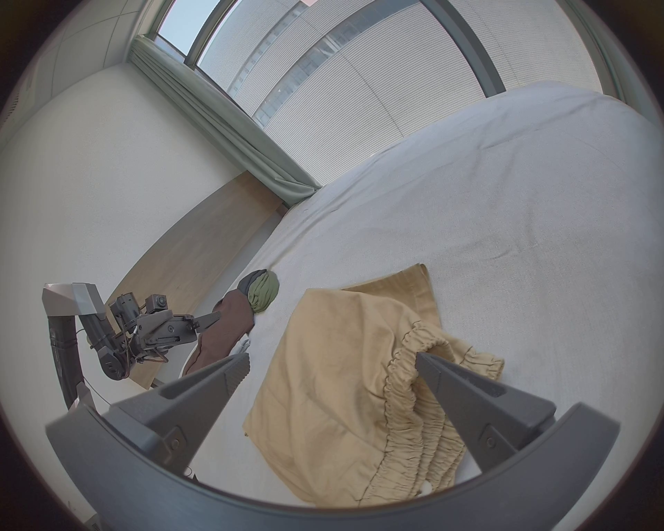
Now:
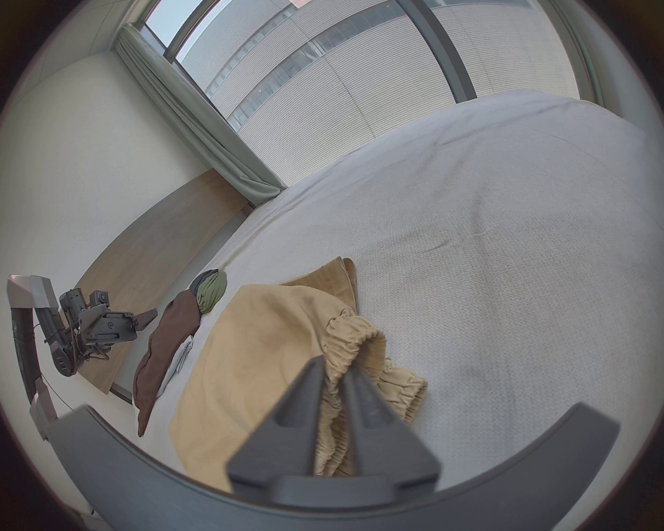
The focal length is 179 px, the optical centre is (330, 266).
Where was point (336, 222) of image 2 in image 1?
[395, 226]
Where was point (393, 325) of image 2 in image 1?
[470, 321]
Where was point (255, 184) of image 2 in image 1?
[290, 185]
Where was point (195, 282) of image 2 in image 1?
[244, 282]
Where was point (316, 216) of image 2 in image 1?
[369, 218]
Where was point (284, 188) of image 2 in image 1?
[319, 187]
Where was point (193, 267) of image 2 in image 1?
[235, 266]
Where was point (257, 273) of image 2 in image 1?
[315, 274]
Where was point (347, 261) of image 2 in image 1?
[423, 267]
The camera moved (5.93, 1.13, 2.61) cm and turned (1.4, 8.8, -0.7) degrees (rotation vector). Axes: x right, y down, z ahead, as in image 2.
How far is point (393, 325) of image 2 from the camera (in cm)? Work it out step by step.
Match in image 1: (470, 321)
Lens distortion: too large to triangulate
Depth by eye ≈ 12.2 cm
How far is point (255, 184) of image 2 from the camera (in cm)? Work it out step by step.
Match in image 1: (290, 185)
Lens distortion: too large to triangulate
Depth by eye ≈ 112.2 cm
